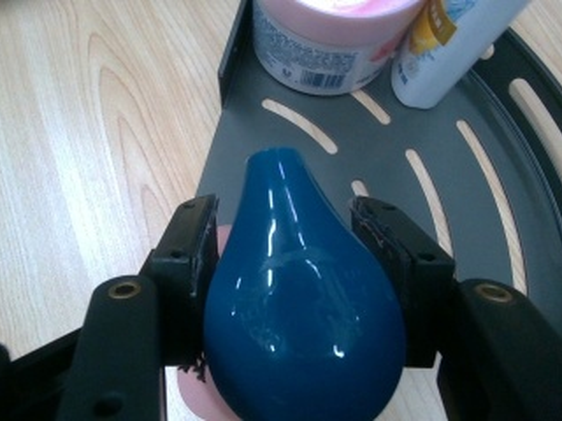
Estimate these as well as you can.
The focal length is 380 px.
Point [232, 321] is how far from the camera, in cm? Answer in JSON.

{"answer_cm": 7.1}

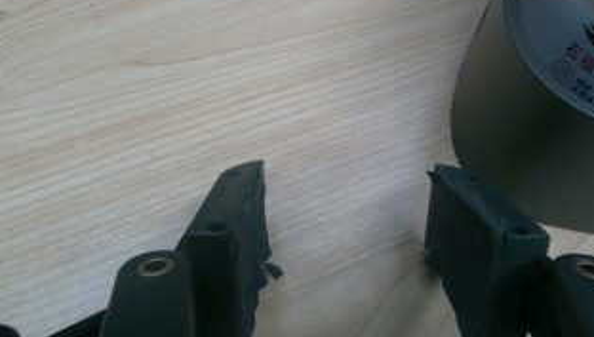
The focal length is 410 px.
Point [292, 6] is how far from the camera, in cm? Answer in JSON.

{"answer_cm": 15.9}

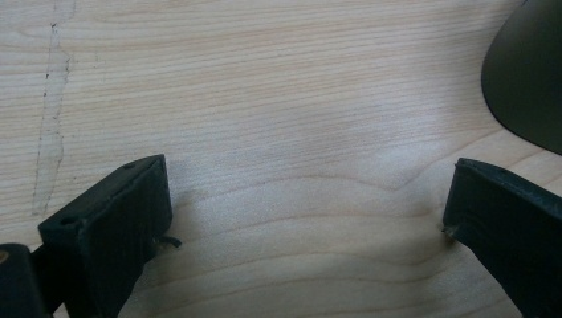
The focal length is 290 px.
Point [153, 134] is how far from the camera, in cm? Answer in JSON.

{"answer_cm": 11.2}

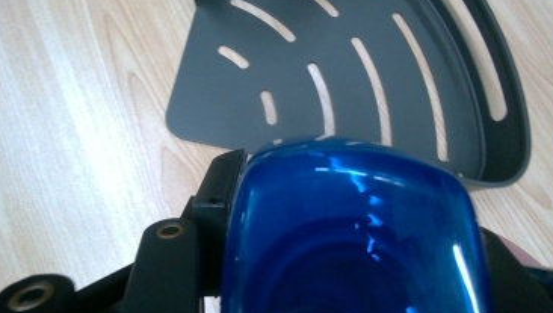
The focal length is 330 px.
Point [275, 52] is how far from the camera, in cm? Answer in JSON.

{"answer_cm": 23.8}

